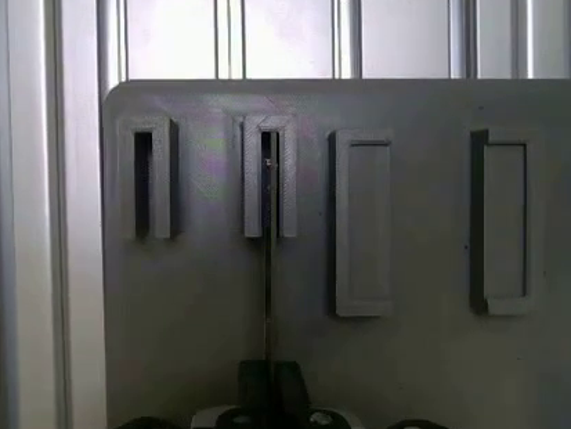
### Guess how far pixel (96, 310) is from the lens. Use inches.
7.0 inches

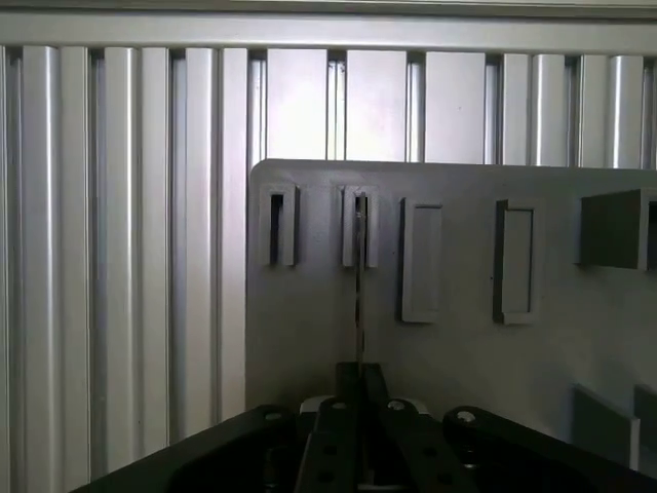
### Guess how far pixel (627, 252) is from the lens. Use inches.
6.4 inches

